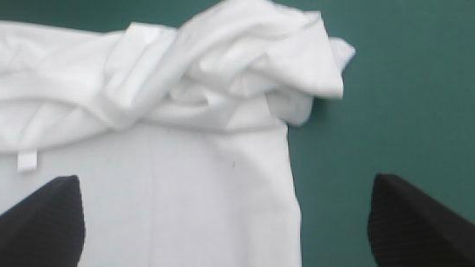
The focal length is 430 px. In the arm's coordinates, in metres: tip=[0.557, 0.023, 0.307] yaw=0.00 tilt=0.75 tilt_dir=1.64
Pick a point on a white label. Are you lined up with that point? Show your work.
White label: pixel (26, 162)
Where the gripper would land if lowered vertically: (237, 246)
Offset right in the image ~ -0.175 m
Offset up in the image ~ 0.063 m
Image right, in the arm's axes = (cos(yaw), sin(yaw)) = (cos(0.00), sin(0.00)) = (1.000, 0.000)
Image up, in the arm's axes = (-sin(yaw), cos(yaw)) = (0.000, 1.000)
Move = offset right * image right + offset up * image up = -0.175 * (1.000, 0.000) + 0.063 * (0.000, 1.000) = (-0.175, 0.063) m
Target = tip + move = (0.557, 0.023) + (-0.175, 0.063) = (0.382, 0.086) m
Length of the move = sqrt((-0.175)**2 + 0.063**2) = 0.186 m
Lined up (within 0.02 m)? 0.186 >= 0.02, so no
